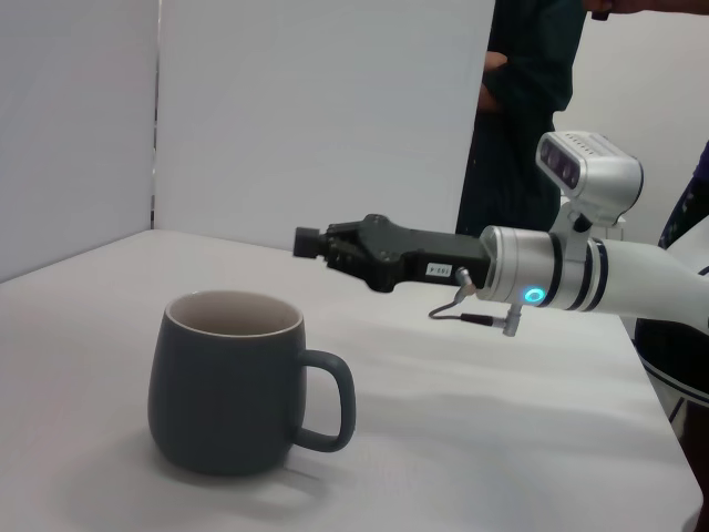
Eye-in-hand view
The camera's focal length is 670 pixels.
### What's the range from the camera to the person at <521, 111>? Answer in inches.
46.0 in

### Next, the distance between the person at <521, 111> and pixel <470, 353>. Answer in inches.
27.0 in

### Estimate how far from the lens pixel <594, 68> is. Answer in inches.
71.1 in

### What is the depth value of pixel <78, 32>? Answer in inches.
26.6 in

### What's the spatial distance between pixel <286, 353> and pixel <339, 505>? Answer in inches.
3.5 in

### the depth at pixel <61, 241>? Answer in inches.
28.3 in

